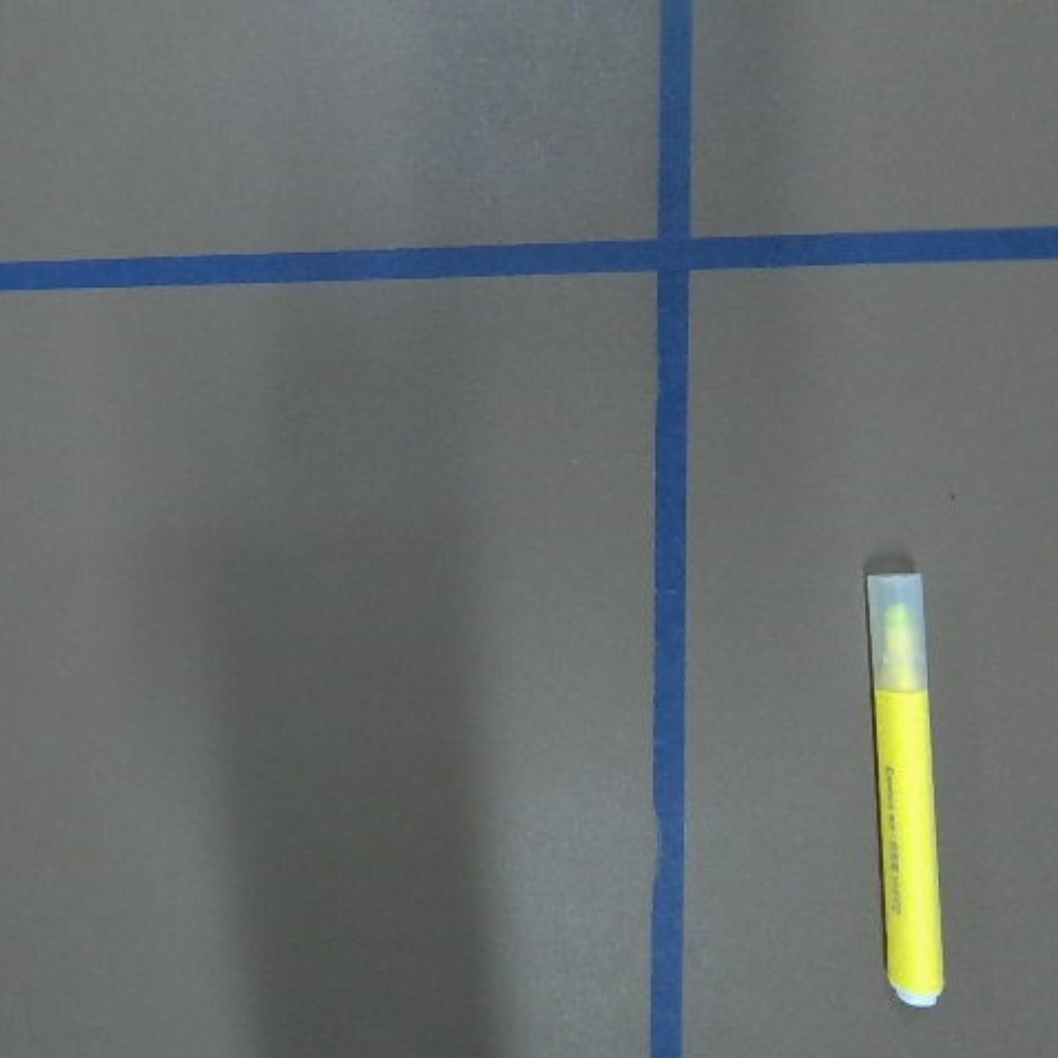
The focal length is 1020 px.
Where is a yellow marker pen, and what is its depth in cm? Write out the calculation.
Location: (895, 596)
Edge pixels: (893, 577), (917, 1006)
Apparent size = √((917 − 893)² + (1006 − 577)²) = 430 px
Real size ≈ 13.6 cm
Depth = focal length × real size ÷ apparent size = 1020 × 13.6 ÷ 430 = 32.3 cm
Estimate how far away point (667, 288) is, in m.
0.334
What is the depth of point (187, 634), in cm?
36.0
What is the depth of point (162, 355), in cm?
35.8
